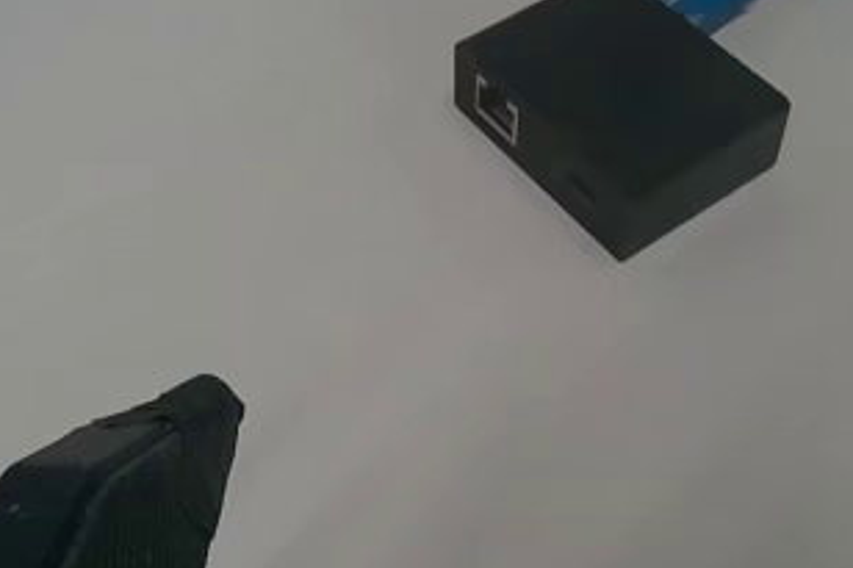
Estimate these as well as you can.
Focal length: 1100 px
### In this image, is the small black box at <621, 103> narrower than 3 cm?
No

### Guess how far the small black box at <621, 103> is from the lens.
Around 0.228 m

